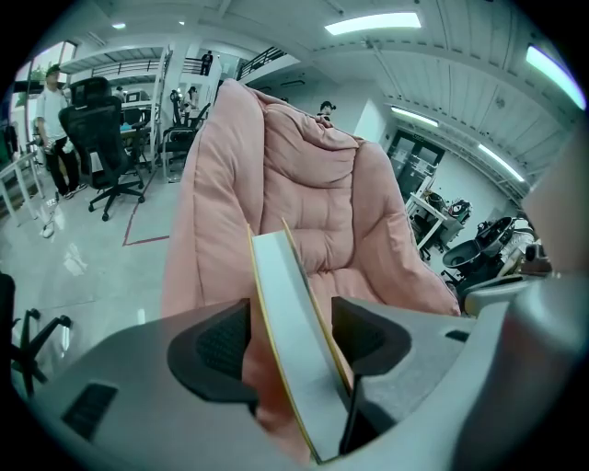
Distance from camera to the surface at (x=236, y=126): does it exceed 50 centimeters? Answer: no
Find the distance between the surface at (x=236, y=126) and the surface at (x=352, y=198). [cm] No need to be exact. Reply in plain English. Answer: Going straight from the surface at (x=236, y=126) to the surface at (x=352, y=198) covers 44 centimeters.
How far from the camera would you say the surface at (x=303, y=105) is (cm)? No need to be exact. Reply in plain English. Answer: The surface at (x=303, y=105) appears at a camera distance of 330 centimeters.
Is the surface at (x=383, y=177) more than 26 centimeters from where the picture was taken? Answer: yes
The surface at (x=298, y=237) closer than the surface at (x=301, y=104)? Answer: yes
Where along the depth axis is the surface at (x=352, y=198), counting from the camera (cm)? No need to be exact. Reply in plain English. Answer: The surface at (x=352, y=198) has a depth from the camera of 49 centimeters.
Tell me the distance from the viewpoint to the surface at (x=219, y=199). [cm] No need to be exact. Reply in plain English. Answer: The range from the camera to the surface at (x=219, y=199) is 18 centimeters.
